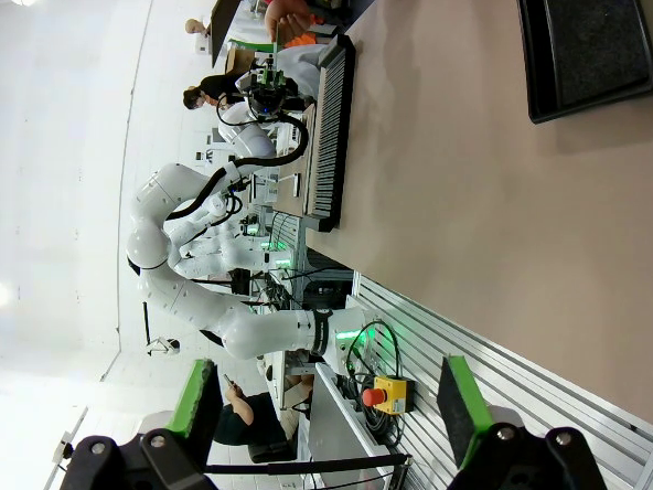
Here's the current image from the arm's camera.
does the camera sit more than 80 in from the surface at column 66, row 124 yes
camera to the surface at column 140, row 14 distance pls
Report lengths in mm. It's roughly 4252 mm from the lens.
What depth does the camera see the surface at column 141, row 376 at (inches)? It's about 179.6 in away.
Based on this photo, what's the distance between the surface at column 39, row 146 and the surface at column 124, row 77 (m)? About 1.493 m apart.
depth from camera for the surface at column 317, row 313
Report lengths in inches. It's 42.1 in away.
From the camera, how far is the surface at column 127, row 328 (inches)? It's 195.4 in away.
